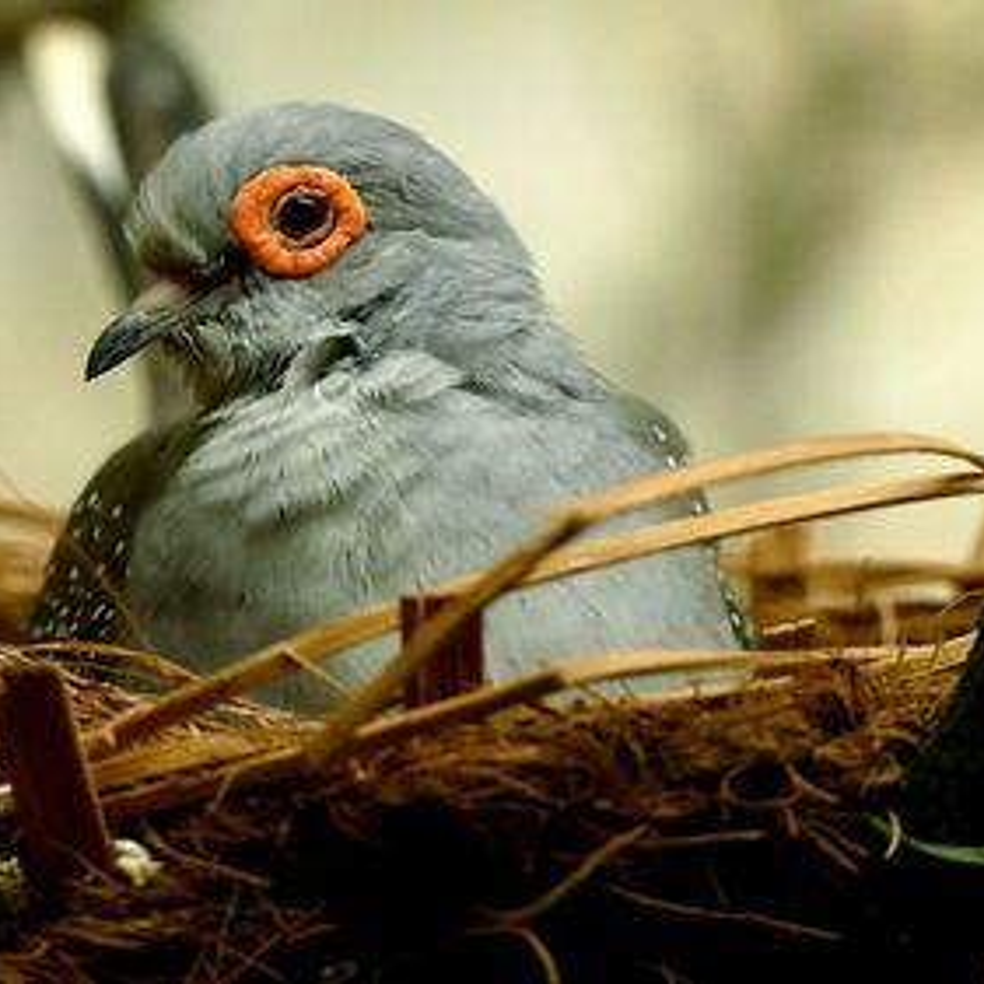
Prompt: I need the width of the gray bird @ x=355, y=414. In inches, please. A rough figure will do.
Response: 2 inches.

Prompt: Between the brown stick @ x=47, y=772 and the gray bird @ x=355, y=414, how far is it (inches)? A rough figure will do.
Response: 2 inches.

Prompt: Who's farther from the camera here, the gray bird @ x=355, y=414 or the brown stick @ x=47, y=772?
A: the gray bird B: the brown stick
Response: A

